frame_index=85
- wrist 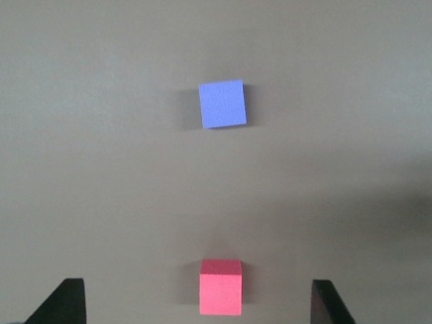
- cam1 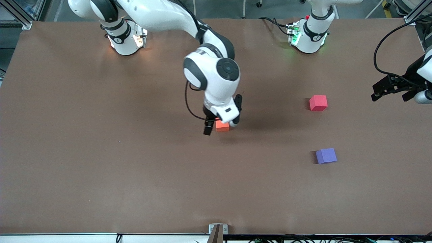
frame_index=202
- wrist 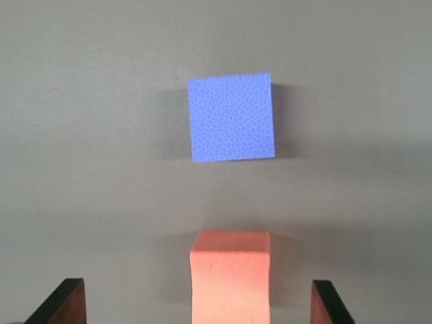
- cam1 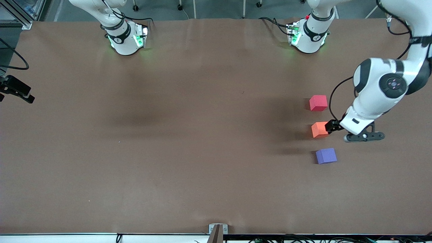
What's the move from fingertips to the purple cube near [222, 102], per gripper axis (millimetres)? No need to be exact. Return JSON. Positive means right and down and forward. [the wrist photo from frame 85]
{"right_mm": 10, "down_mm": -104, "forward_mm": 369}
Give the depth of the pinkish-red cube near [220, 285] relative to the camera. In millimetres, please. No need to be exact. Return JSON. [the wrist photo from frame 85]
{"value_mm": 555}
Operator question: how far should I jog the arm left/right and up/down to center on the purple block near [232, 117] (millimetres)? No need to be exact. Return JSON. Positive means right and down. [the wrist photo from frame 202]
{"right_mm": 17, "down_mm": -80}
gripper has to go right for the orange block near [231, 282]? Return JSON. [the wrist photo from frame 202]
{"value": true}
